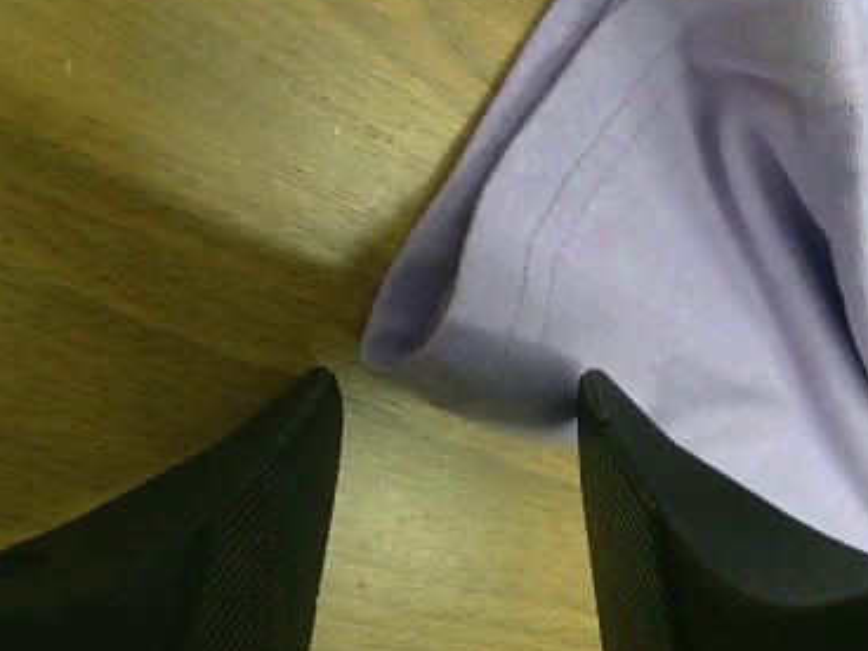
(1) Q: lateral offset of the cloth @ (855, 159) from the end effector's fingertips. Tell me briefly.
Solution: Best guess: 6.3 centimetres right.
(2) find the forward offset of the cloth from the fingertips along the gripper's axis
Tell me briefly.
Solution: Approx. 2.5 centimetres.
